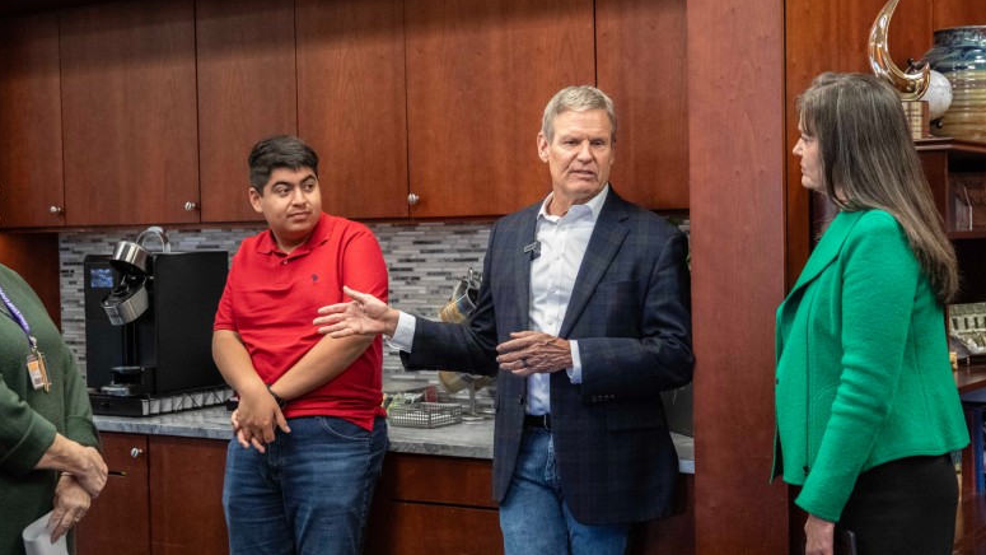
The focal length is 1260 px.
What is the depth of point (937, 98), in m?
2.914
